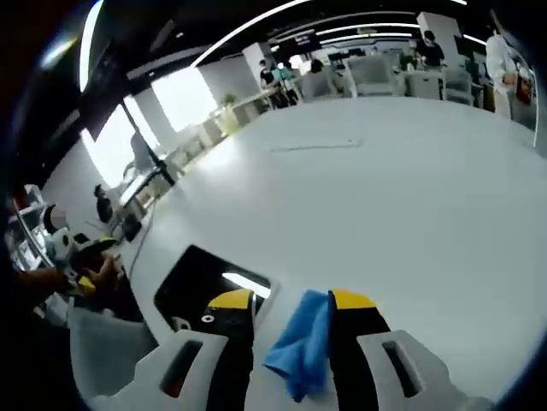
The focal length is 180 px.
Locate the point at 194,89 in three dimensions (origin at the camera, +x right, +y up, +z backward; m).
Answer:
(-2.511, 3.390, -3.794)

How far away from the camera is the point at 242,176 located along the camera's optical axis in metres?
0.501

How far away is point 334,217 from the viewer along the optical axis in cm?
27.8

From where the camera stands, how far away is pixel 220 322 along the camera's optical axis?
0.203 ft

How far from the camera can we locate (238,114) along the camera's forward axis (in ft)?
11.760

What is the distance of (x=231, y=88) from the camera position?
15.201 ft

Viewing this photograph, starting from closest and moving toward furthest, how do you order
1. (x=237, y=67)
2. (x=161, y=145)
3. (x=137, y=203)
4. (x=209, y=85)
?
(x=137, y=203) → (x=161, y=145) → (x=209, y=85) → (x=237, y=67)

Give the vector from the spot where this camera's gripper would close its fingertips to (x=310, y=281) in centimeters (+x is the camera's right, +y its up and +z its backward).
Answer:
(2.3, -3.5, -8.7)

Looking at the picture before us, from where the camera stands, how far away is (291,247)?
0.264 m

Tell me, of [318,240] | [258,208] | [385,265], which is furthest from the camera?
[258,208]

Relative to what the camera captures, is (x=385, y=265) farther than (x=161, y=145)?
No

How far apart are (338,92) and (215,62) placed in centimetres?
486.6

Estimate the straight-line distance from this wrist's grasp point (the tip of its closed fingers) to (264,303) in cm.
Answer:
11.0

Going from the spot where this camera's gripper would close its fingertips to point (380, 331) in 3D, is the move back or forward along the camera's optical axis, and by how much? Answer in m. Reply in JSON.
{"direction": "back", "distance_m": 0.071}

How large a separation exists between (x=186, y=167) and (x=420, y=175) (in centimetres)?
438.1

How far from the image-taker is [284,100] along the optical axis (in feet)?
12.152

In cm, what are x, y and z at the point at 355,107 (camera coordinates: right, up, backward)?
(32.2, 45.8, -66.9)

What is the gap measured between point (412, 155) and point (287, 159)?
32.1cm

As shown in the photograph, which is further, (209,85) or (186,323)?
(209,85)

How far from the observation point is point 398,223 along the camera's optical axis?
224 mm

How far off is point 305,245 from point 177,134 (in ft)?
16.036

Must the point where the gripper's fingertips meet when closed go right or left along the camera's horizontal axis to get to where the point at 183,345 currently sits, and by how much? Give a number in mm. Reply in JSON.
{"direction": "left", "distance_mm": 45}

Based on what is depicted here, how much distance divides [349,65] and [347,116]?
51.22 inches

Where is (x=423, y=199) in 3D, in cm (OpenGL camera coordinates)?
(23.1, 1.7, -23.1)

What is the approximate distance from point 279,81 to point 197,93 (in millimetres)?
2388

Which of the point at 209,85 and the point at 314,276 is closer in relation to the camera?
the point at 314,276

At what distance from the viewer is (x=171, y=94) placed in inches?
132.86
